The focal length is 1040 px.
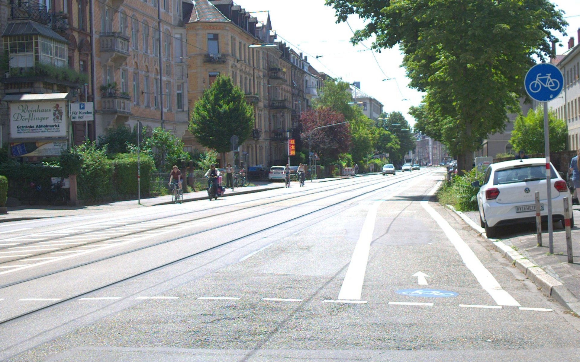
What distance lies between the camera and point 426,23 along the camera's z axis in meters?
43.9

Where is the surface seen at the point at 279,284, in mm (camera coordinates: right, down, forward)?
(-111, 1358, 13158)

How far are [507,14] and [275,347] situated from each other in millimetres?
28528

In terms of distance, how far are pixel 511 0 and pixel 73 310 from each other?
26.8 metres

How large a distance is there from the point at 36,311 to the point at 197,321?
7.46 feet

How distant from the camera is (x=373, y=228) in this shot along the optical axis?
22733mm

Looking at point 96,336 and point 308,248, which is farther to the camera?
point 308,248

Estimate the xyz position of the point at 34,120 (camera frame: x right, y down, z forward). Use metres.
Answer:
(-10.67, -2.39, 43.61)

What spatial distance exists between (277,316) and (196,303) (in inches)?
52.2

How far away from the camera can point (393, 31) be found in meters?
50.6

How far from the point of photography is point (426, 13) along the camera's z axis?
41812mm

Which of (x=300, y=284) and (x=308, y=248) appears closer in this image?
(x=300, y=284)

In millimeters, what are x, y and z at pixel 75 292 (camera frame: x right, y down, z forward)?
(-2670, 1440, 12997)

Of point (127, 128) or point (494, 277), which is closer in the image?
point (494, 277)

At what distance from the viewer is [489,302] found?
11.7 metres

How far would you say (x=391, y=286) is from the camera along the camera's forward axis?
13025 mm

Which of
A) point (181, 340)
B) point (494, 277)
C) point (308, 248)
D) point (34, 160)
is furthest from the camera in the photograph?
point (34, 160)

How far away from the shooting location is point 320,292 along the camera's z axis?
40.3 feet

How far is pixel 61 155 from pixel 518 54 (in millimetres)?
23378

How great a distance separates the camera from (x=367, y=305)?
11393mm

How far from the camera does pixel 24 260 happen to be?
18.0m

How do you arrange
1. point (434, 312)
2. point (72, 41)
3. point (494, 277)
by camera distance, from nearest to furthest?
point (434, 312)
point (494, 277)
point (72, 41)

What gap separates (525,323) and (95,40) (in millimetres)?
54258
